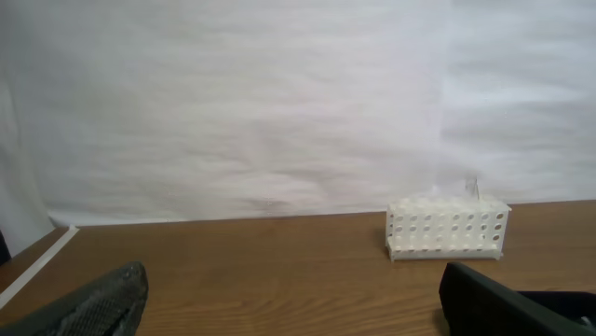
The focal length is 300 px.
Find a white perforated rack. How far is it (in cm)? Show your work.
Location: (440, 227)
Endpoints: (385, 229), (504, 227)
Apparent size = sqrt((504 - 385)^2 + (229 - 227)^2) = 119 px
Real size: about 18.5 cm
Distance from the camera = focal length * real size / apparent size = 300 * 18.5 / 119 = 46.6 cm
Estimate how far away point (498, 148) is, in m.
0.634
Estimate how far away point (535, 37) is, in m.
0.568
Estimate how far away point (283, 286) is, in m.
0.467
